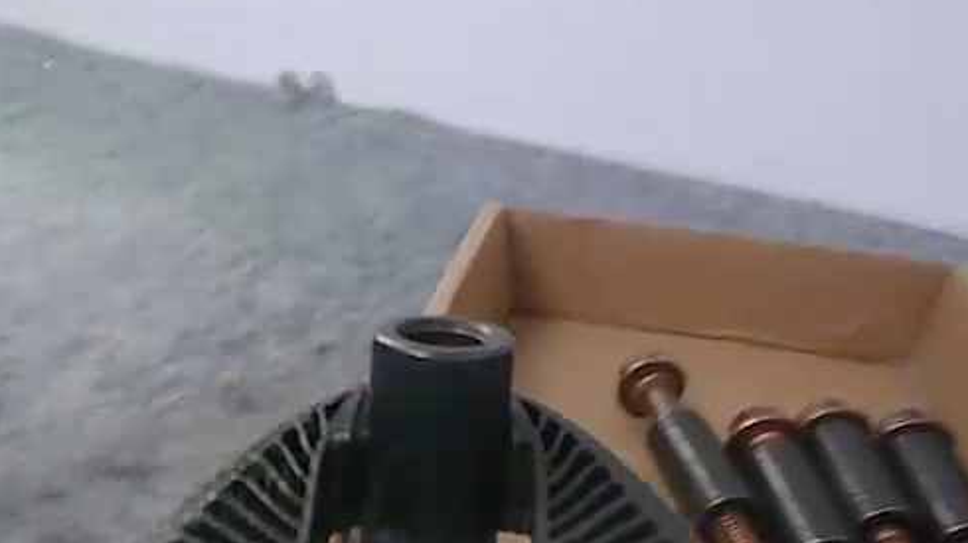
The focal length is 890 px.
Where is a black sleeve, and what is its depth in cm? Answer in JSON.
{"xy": [439, 468], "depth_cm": 11.1}
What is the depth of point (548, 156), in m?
0.46
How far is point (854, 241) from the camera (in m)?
0.38
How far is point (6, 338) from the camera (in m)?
0.28
